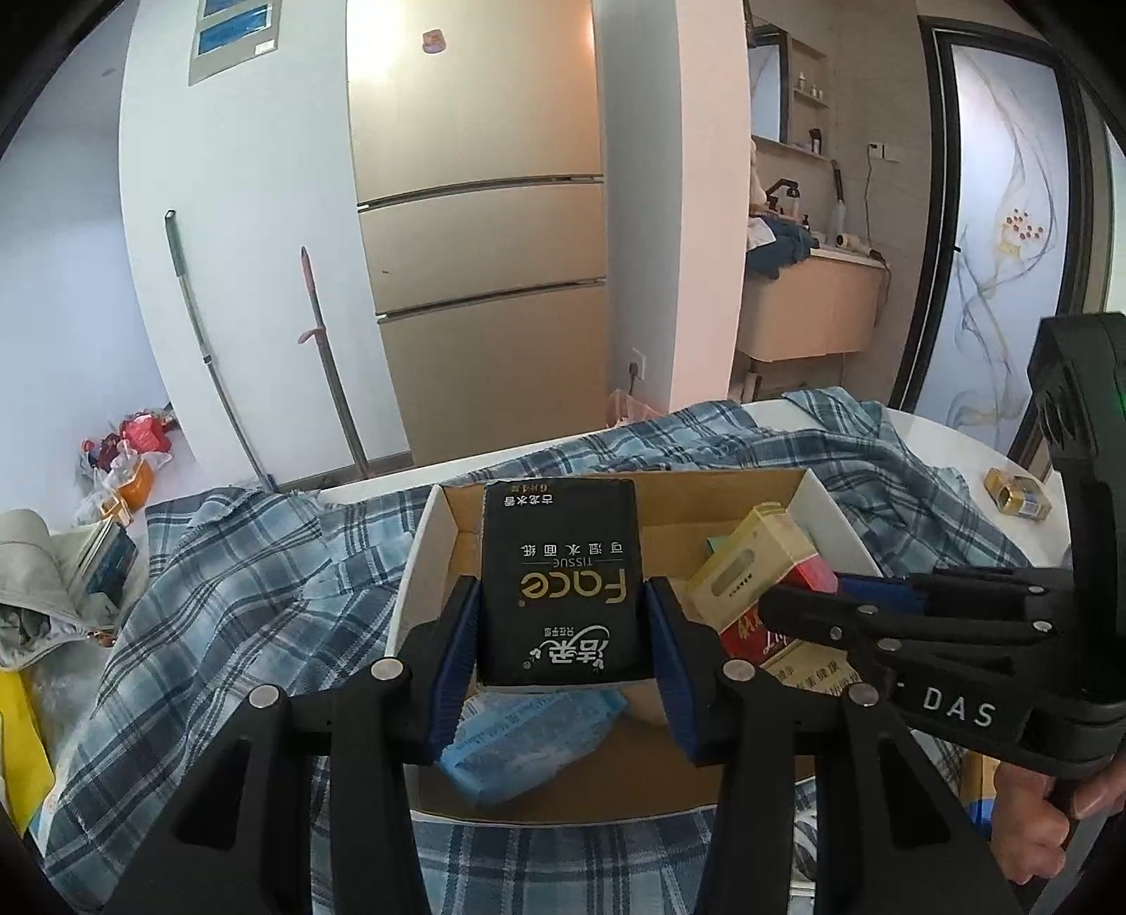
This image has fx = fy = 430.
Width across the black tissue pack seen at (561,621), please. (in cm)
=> 4.3 cm
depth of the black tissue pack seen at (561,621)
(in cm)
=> 10.7 cm
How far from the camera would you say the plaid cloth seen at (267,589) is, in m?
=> 0.218 m
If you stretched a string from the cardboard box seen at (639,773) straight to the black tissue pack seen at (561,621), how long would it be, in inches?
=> 4.2 in
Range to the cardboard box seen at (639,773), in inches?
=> 6.0 in
